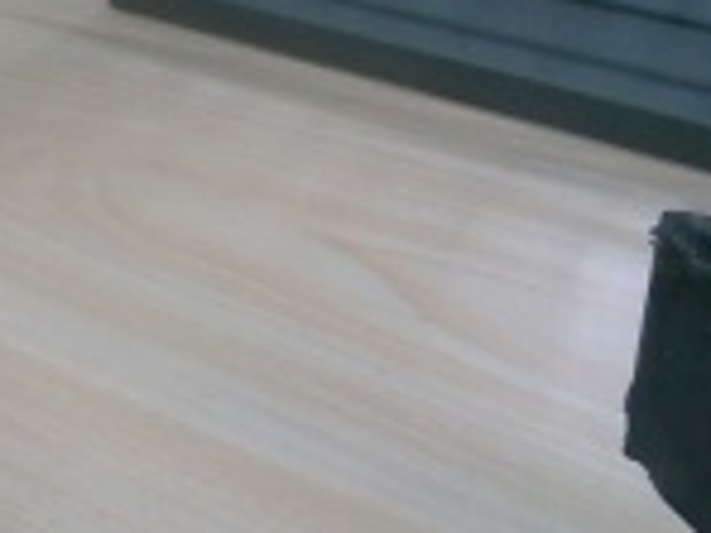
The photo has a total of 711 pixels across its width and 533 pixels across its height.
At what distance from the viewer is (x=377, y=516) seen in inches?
7.99

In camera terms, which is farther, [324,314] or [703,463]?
[324,314]

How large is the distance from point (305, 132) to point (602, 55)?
0.277ft

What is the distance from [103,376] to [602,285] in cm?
11.7

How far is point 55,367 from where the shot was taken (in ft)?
0.752

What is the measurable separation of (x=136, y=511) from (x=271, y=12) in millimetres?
194

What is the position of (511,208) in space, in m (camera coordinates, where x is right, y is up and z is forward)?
(0.038, 0.015, 0.279)

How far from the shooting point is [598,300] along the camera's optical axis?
9.94 inches

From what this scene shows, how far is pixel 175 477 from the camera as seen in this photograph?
20.7cm

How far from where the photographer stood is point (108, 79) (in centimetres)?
33.2

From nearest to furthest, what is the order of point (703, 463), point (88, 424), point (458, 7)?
point (703, 463) < point (88, 424) < point (458, 7)

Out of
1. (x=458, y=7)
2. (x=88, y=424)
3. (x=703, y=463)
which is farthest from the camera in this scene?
(x=458, y=7)

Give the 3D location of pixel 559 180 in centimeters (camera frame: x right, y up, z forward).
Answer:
(5.2, 2.3, 29.0)

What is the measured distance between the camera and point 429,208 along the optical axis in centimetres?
27.9

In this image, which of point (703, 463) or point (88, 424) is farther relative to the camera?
point (88, 424)

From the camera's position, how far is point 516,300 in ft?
0.827

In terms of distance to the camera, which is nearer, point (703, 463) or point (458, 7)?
point (703, 463)

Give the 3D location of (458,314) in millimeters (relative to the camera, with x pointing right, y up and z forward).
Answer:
(22, -11, 247)

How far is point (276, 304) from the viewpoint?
0.815 feet

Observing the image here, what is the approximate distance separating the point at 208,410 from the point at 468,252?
0.080 meters

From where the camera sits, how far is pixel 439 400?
0.227 metres

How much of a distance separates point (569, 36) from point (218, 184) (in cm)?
10.9

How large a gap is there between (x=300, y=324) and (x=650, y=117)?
0.115m
